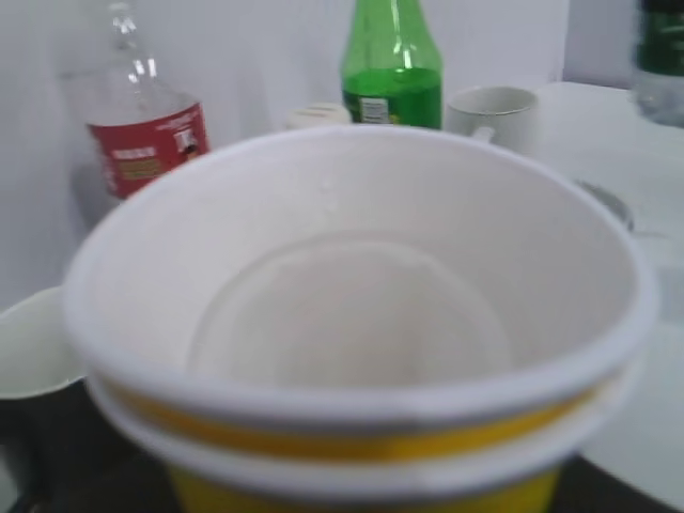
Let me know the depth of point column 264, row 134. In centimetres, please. 46.3 cm or so.
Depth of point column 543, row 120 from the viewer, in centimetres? Its depth is about 64.2 cm.
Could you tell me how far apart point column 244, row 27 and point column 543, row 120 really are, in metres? Approximately 0.393 m.
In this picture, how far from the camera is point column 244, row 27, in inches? It's roughly 16.4 in from the lens.
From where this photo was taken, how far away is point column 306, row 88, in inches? It's about 18.9 in away.
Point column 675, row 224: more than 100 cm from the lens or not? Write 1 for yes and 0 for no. 0
